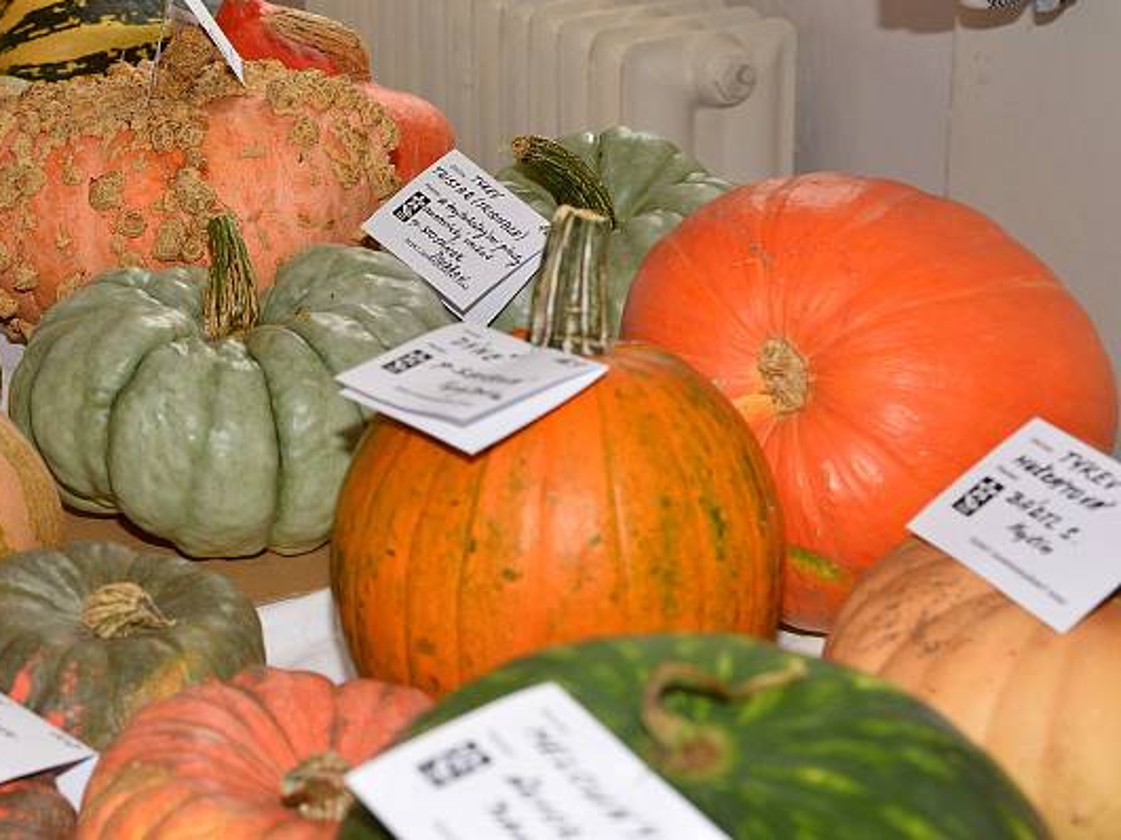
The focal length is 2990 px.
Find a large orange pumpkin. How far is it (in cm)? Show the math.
Location: (560, 511)
Edge pixels: (340, 608), (746, 427)
Apparent size = √((746 - 340)² + (608 - 427)²) = 445 px
True size ≈ 23.8 cm
Distance = focal length × true size / apparent size = 2990 × 23.8 / 445 = 159.9 cm
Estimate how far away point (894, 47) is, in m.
2.986
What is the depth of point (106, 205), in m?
2.079
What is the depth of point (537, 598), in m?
1.594
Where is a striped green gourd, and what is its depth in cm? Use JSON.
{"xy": [83, 15], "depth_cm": 268.9}
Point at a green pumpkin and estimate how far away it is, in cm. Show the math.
Location: (216, 389)
Edge pixels: (39, 448), (448, 313)
Apparent size = √((448 - 39)² + (448 - 313)²) = 431 px
True size ≈ 26.8 cm
Distance = focal length × true size / apparent size = 2990 × 26.8 / 431 = 185.9 cm
